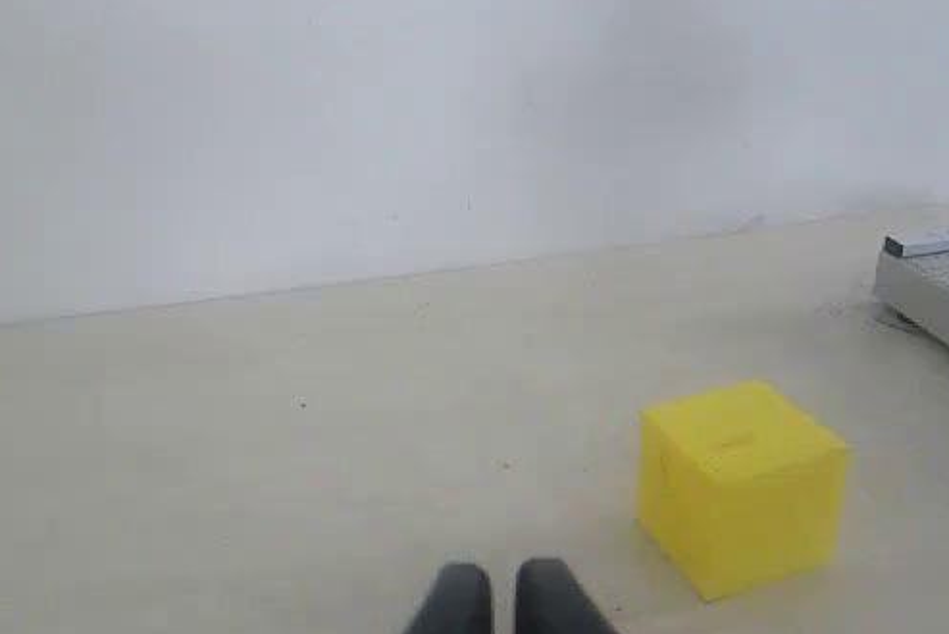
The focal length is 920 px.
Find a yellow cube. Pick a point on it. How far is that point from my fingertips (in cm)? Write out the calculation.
Where the fingertips would meet: at (490, 631), depth: about 12.1 cm
Yellow cube: at (743, 475), depth: about 36.1 cm
Forward = object depth - fingertip depth = 36.1 - 12.1 = 24.0 cm
Right of the fingertips: about 9.8 cm
Down from the fingertips: about -0.5 cm
Straight-line distance = sqrt(forward^2 + right^2 + down^2) = sqrt(24.0^2 + 9.8^2 + (-0.5)^2) = 25.9 cm
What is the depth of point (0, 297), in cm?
62.6
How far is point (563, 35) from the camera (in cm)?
61.1
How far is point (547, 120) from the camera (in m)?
0.640
